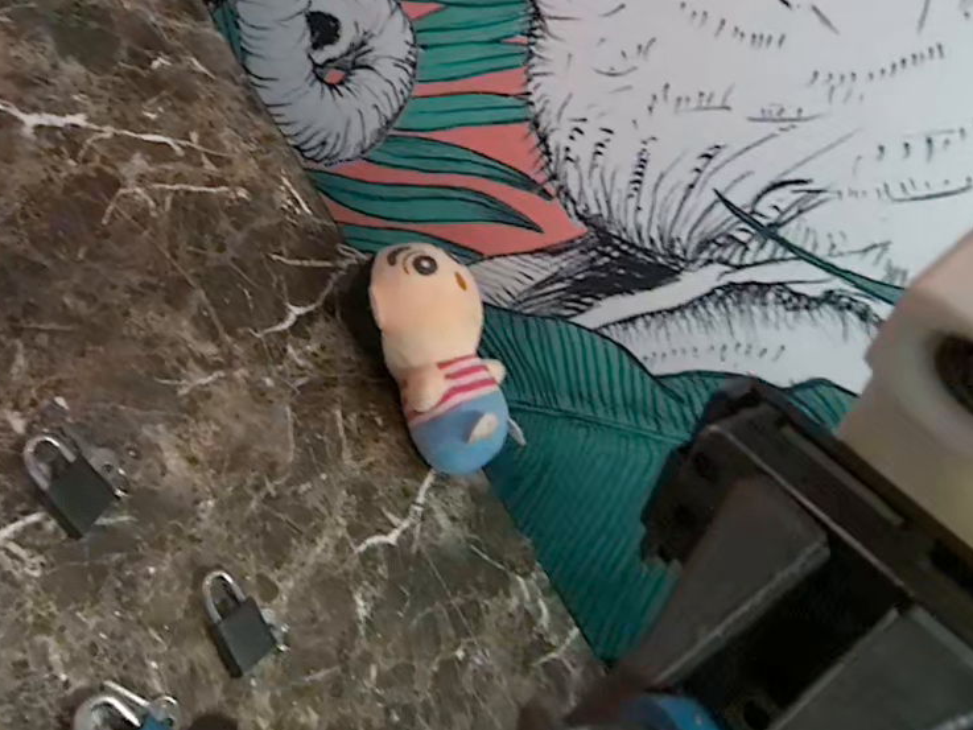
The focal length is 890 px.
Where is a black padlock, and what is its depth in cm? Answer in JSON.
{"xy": [74, 486], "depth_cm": 44.6}
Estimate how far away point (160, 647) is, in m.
0.445
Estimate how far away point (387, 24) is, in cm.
84.2
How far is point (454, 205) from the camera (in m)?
0.829
